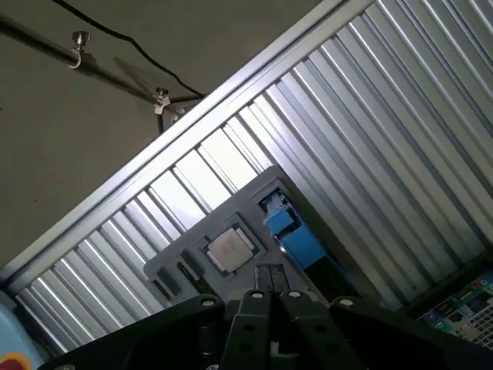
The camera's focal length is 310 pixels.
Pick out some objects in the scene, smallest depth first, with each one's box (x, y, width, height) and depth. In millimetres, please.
- blue plastic part: [264, 208, 29, 26], 204 mm
- blue plastic part: [281, 225, 45, 45], 207 mm
- black metal rod: [0, 15, 157, 89], 313 mm
- blue plastic part: [0, 304, 43, 66], 346 mm
- metal clamp: [68, 31, 24, 38], 426 mm
- metal clamp: [154, 88, 17, 28], 836 mm

